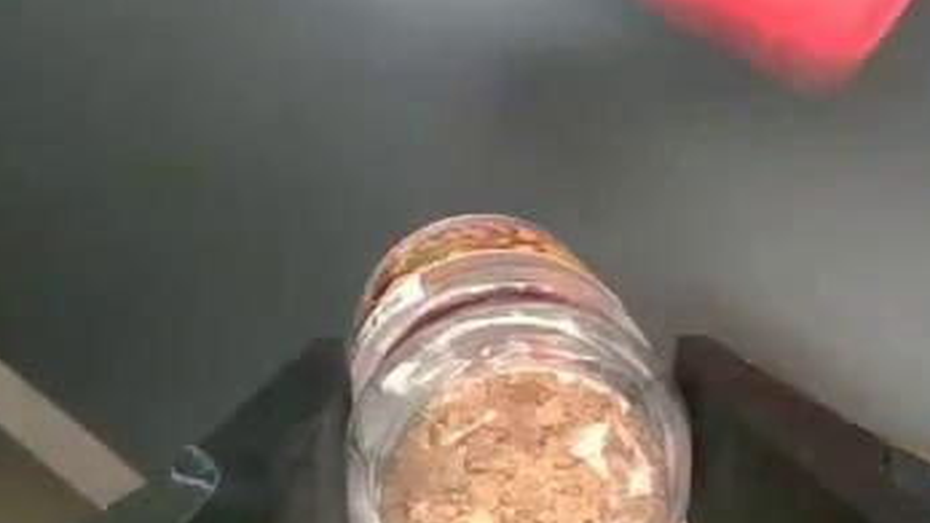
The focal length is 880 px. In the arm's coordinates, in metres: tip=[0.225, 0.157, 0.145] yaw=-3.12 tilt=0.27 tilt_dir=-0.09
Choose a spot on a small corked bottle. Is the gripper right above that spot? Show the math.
Small corked bottle: pixel (518, 430)
Where the gripper would land: (527, 383)
Offset right in the image ≈ 0.002 m
Offset up in the image ≈ 0.005 m (as if seen from straight overhead; perspective puts the point's pixel below the landing spot)
Image right, in the arm's axes = (cos(yaw), sin(yaw)) = (cos(-3.12), sin(-3.12)) = (-1.000, -0.022)
Image up, in the arm's axes = (-sin(yaw), cos(yaw)) = (0.022, -1.000)
Move = offset right × image right + offset up × image up = 0.002 × (-1.000, -0.022) + 0.005 × (0.022, -1.000) = (-0.002, -0.005) m
Goal = tip + move = (0.225, 0.157) + (-0.002, -0.005) = (0.223, 0.152) m
Length of the move = √((-0.002)² + (-0.005)²) = 0.005 m
Lined up (within 0.02 m)? 0.005 < 0.02, so yes
